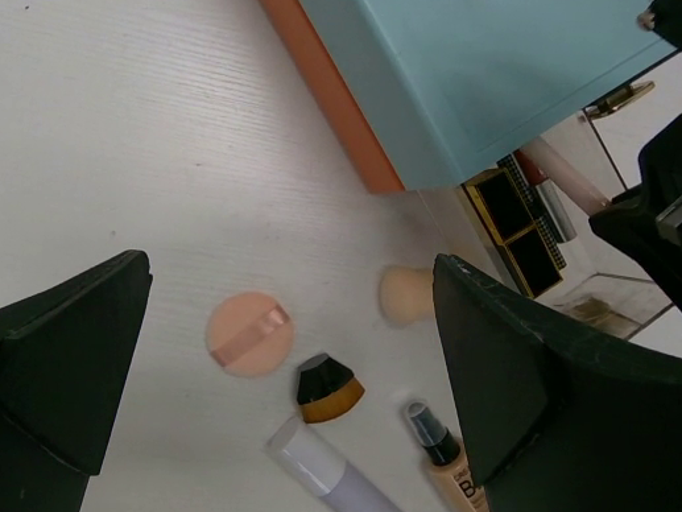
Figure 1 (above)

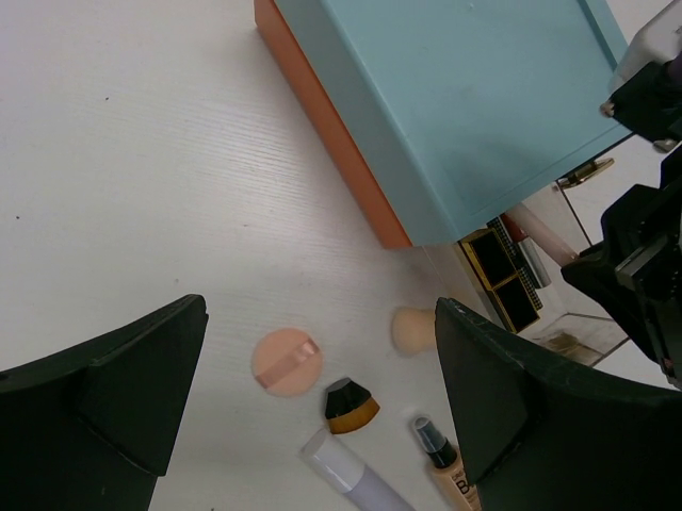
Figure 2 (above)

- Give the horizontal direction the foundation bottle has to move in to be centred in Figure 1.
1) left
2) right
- 1)
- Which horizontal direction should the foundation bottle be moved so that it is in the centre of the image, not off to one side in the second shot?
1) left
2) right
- 1)
